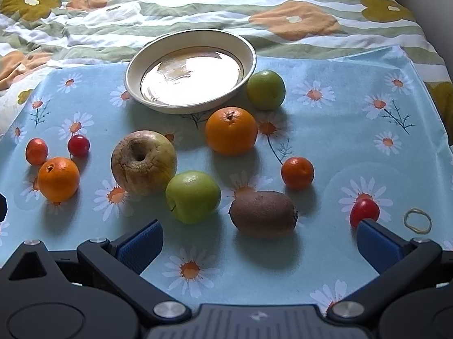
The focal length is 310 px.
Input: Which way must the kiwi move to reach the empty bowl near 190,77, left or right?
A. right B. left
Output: B
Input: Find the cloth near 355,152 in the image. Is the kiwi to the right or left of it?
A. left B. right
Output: A
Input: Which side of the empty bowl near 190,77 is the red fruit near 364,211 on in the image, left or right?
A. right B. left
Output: A
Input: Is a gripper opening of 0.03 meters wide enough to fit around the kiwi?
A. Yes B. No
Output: B
